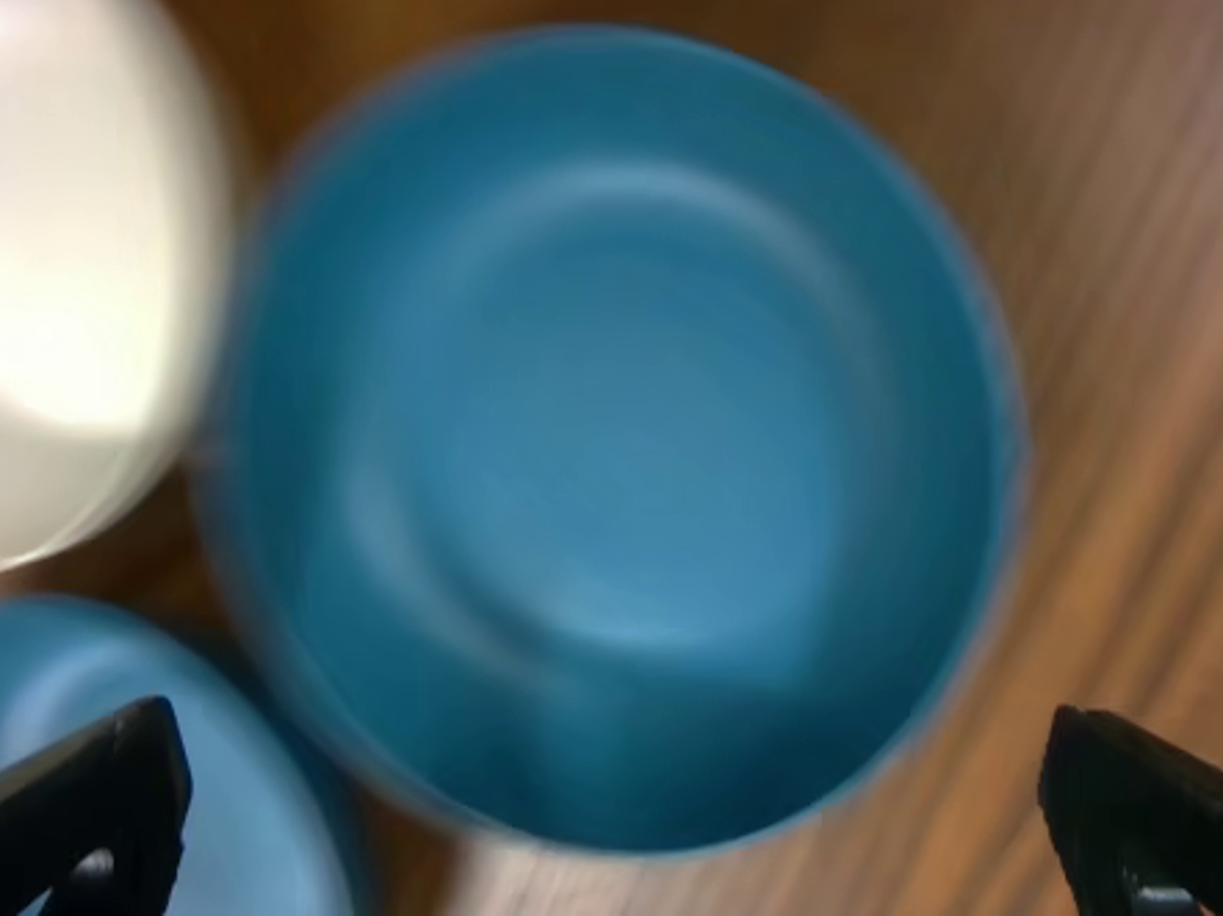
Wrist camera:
**Question:** I'm curious how wide the blue bowl at (610, 488) is. Use mm. Number only.
**Answer:** 202

